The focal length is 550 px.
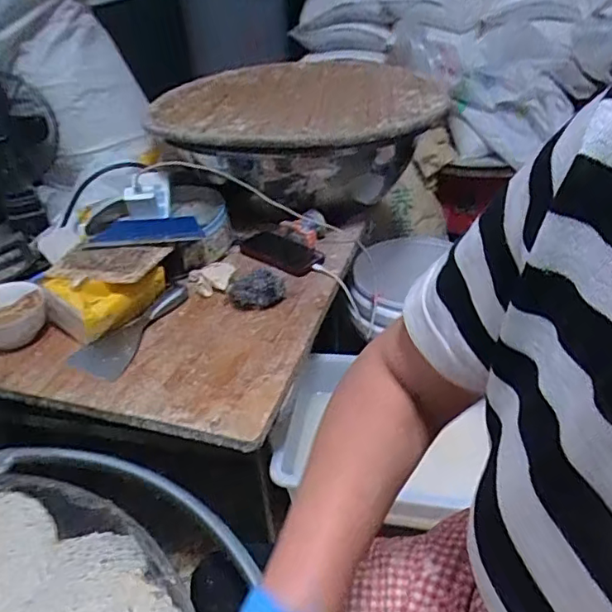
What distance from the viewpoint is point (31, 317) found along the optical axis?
2.657 feet

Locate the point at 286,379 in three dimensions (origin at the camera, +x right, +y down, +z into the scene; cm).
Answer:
(-2.6, 9.9, 73.9)

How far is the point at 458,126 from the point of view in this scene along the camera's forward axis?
1.68 m

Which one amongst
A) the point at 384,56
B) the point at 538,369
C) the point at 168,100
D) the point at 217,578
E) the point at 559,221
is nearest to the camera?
the point at 559,221

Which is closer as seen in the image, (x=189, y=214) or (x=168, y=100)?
(x=189, y=214)

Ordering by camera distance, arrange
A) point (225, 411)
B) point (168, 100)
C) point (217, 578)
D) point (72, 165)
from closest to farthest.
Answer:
point (217, 578)
point (225, 411)
point (168, 100)
point (72, 165)

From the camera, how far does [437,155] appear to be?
174.9 centimetres

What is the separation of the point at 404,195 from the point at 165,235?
3.130 ft

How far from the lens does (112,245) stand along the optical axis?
0.90m

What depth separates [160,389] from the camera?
728mm

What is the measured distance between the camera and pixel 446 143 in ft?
5.74

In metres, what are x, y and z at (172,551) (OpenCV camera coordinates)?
(-0.267, 0.491, 1.093)

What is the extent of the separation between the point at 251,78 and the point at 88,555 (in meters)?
1.01

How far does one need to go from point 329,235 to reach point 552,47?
112.7cm

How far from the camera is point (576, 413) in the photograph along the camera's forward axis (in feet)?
0.80

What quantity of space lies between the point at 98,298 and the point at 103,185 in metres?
0.42

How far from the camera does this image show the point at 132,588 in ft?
1.60

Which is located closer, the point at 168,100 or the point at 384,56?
the point at 168,100

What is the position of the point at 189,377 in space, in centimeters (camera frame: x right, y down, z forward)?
(-15.9, 9.8, 74.6)

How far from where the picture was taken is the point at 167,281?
0.91 metres

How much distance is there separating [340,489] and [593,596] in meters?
0.18

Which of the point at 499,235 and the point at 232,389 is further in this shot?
the point at 232,389

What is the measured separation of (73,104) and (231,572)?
102.3 centimetres
